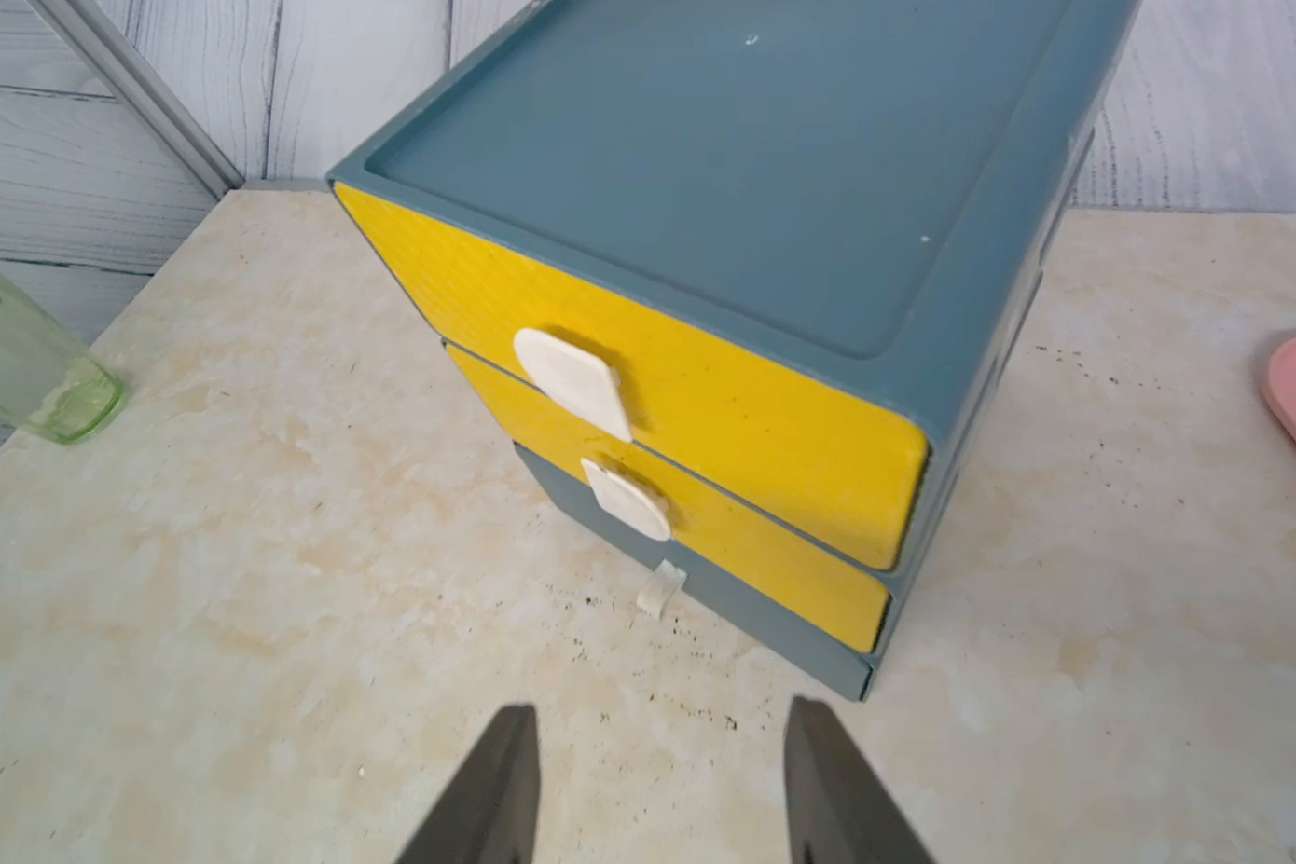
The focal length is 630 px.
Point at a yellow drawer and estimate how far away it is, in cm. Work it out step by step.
Pixel: (793, 570)
Edge pixels: (463, 371), (880, 624)
Size in pixels = √((880 − 463)² + (624 − 371)²) = 488 px
True size ≈ 16.6 cm
Distance from the camera = focal length × true size ÷ size in pixels = 630 × 16.6 ÷ 488 = 21.4 cm
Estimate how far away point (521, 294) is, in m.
0.16
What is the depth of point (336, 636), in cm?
34.7
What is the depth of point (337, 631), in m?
0.35
